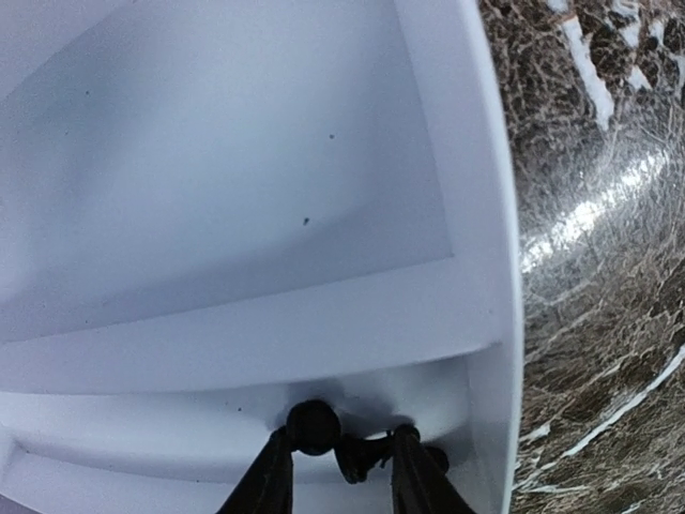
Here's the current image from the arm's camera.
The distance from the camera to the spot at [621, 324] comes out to 8 centimeters.
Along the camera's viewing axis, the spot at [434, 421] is 10 centimeters out.
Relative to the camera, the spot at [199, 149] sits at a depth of 7 centimeters.
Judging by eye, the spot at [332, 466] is 11 centimeters from the camera.
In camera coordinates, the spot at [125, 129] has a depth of 7 centimeters.
